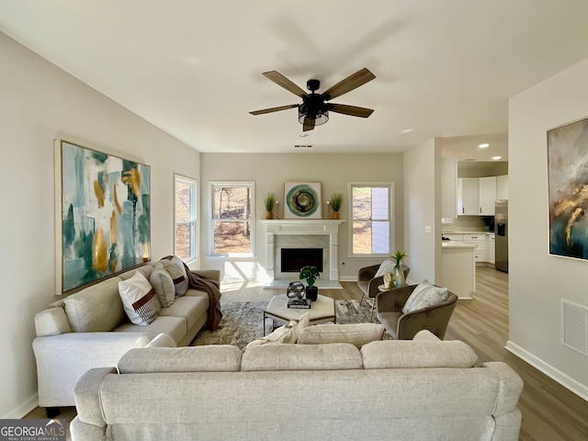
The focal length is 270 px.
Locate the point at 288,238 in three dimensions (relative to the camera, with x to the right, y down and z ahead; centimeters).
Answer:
(-11, 38, 565)

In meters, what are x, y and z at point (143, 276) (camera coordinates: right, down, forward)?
(-1.56, 0.58, 2.79)

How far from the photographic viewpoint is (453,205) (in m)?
4.43

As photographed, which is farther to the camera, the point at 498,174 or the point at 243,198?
the point at 498,174

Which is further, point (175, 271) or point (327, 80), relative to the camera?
point (175, 271)

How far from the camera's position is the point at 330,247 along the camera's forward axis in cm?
564

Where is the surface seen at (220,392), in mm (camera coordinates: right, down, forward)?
(-315, 744, 1155)

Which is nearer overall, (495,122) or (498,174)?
(495,122)

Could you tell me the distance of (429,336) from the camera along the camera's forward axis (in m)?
1.65

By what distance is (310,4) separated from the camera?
4.99ft

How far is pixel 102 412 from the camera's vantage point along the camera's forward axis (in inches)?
45.7

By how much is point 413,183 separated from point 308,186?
2064 mm

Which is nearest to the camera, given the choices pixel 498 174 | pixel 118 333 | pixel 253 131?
pixel 118 333

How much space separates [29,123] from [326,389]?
2674 mm

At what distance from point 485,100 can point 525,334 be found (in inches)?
96.5

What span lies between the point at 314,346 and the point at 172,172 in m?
3.91

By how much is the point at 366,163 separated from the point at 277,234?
2.43 meters

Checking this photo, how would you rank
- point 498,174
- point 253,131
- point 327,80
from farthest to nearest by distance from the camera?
point 498,174 → point 253,131 → point 327,80

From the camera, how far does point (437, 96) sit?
109 inches

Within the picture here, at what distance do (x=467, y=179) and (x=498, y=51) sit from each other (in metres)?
6.10

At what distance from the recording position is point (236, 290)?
4.98 meters

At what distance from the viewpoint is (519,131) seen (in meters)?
2.70

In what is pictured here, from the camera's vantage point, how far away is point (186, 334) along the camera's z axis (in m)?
2.73
